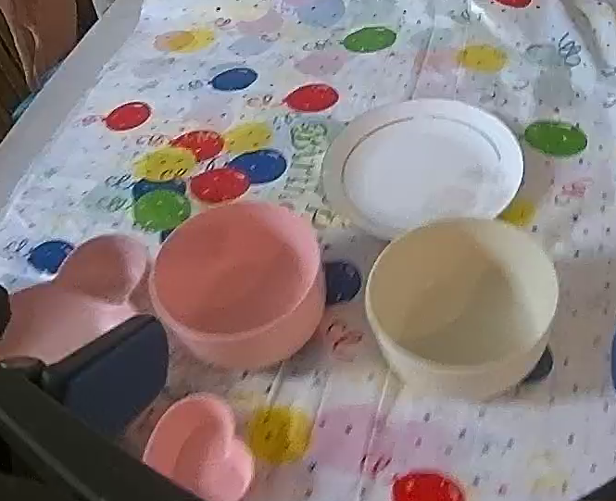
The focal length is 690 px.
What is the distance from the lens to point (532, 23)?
62.8 cm

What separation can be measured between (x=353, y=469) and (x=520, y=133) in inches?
12.13

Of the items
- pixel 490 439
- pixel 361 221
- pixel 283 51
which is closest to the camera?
pixel 490 439

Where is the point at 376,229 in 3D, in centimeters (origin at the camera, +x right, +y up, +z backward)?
(5.1, 1.6, -51.0)

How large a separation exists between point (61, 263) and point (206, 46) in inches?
11.67

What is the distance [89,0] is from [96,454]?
1.457m

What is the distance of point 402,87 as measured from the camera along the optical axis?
24.09 inches

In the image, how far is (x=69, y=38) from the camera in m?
1.262

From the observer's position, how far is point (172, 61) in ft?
2.326

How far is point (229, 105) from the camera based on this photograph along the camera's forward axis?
64.2cm

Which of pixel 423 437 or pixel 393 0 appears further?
pixel 393 0

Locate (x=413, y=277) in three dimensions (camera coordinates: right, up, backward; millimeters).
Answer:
(67, -18, -440)

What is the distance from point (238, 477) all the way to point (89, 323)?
171mm

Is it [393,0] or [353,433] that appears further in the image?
[393,0]

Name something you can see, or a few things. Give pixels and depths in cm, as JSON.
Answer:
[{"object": "cream bowl", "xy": [460, 306], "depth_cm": 45.5}, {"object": "pink bear-shaped plate", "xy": [74, 287], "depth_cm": 50.5}, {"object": "pink bowl", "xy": [238, 280], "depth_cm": 49.9}, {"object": "small pink heart dish", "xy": [201, 446], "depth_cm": 42.5}, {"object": "small white plate", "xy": [421, 167], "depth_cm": 54.3}]

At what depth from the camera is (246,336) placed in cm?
40.8

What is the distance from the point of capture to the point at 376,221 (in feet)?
1.690

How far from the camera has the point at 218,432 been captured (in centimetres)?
42.9
